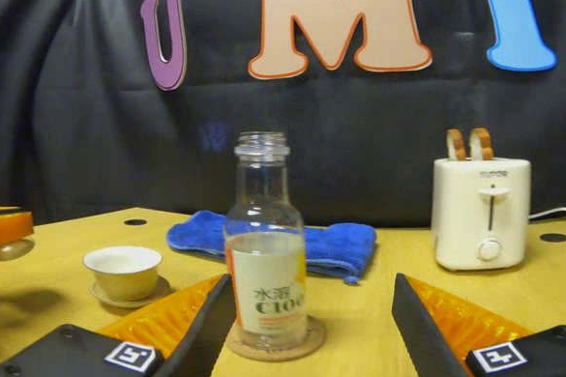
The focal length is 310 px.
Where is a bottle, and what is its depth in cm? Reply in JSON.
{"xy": [267, 246], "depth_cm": 20.3}
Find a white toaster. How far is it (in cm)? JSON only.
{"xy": [482, 214], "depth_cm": 34.7}
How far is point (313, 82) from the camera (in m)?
0.61
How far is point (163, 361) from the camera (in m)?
0.06
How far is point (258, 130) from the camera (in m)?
0.65
